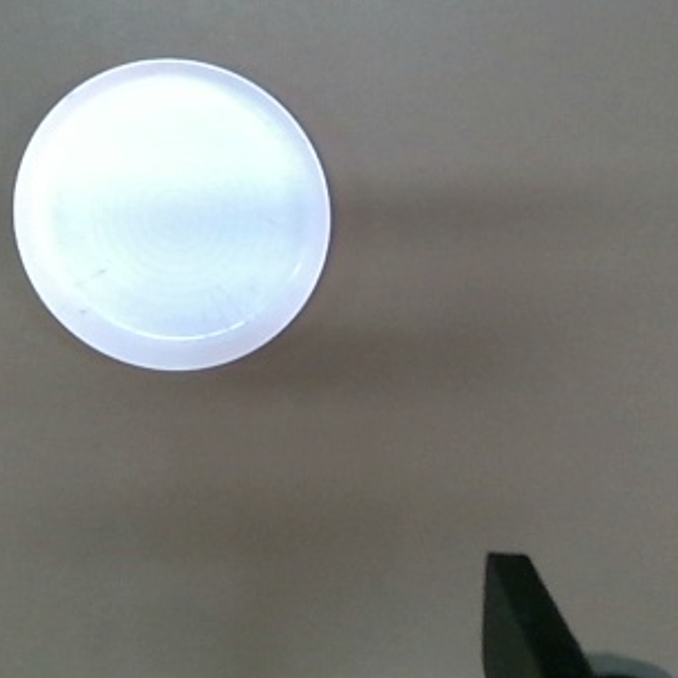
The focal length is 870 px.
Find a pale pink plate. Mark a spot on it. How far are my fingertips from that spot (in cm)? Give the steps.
Where the fingertips would meet: pixel (238, 574), depth: about 16.4 cm
Pale pink plate: pixel (172, 215), depth: about 52.1 cm
Ahead = object depth - fingertip depth = 52.1 - 16.4 = 35.7 cm
Right of the fingertips: about -6.3 cm
Down from the fingertips: about -8.7 cm
Total distance = sqrt(ahead^2 + right^2 + down^2) = sqrt(35.7^2 + (-6.3)^2 + (-8.7)^2) = 37.3 cm
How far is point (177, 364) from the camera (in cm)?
52.8
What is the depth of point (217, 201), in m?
0.519
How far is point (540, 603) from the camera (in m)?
0.128
